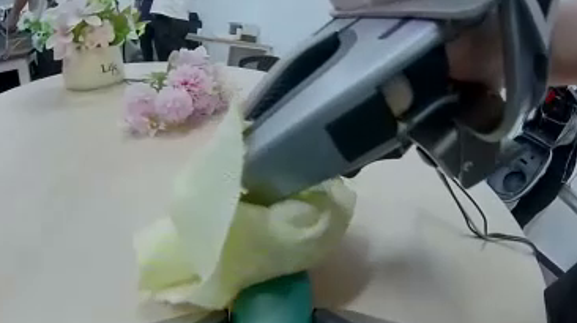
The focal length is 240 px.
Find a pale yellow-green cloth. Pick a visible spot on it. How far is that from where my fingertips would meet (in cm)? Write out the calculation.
Where the fingertips would meet: at (283, 305), depth ≈ 11.0 cm
Pale yellow-green cloth: at (234, 233), depth ≈ 9.1 cm
Forward = object depth − fingertip depth = 9.1 − 11.0 = -1.9 cm
Right of the fingertips ≈ -2.1 cm
Down from the fingertips ≈ -3.9 cm
Straight-line distance = √(forward² + right² + down²) = √((-1.9)² + (-2.1)² + (-3.9)²) = 4.8 cm
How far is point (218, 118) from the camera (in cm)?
32.6
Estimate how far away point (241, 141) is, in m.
0.088
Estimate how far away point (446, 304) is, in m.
0.138
